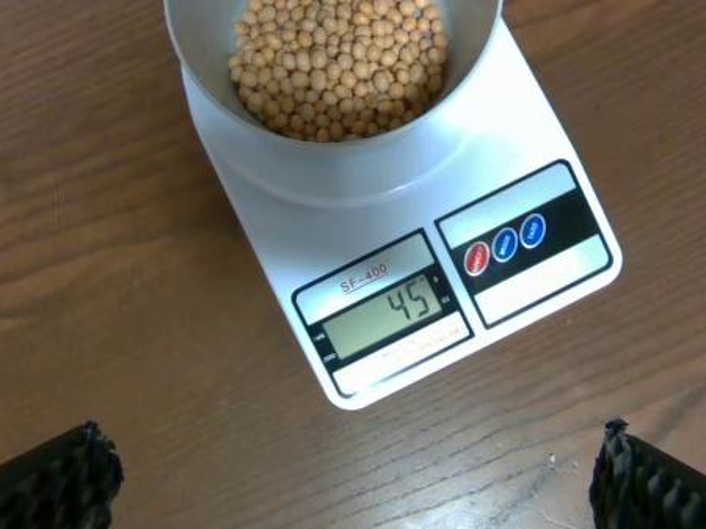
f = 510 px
Does the display have a width smaller than 40 mm? Yes.
the move from the display near column 405, row 305 to the scale near column 433, row 237 in camera left/right, up/down, forward/back? Right by 13 mm, up by 31 mm and back by 1 mm.
